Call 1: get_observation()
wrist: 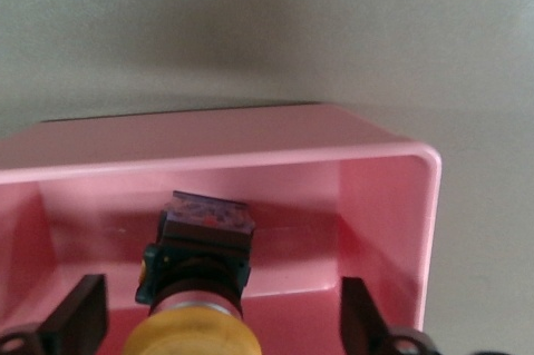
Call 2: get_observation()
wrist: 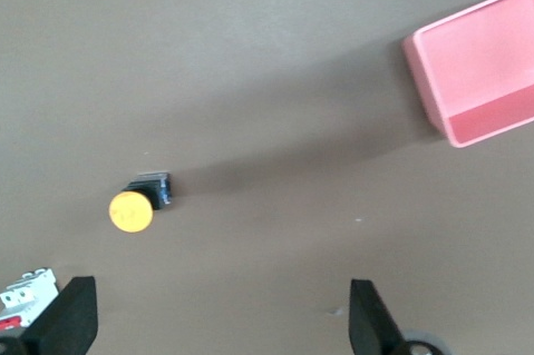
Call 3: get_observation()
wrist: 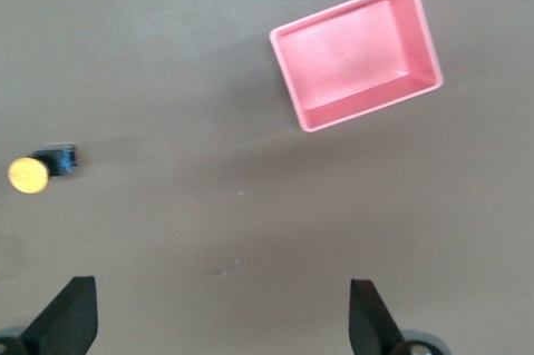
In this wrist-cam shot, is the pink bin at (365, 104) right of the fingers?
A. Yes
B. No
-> A.
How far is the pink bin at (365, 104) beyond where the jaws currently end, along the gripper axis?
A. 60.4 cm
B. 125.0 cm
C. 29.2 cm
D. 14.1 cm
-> C.
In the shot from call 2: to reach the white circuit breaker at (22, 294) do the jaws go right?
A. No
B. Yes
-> A.
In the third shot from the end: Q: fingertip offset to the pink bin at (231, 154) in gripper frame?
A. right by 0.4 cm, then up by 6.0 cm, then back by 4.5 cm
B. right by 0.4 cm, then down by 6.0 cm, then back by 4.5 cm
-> A.
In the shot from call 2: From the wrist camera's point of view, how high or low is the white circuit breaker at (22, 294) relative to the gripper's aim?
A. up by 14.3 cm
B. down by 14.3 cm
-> B.
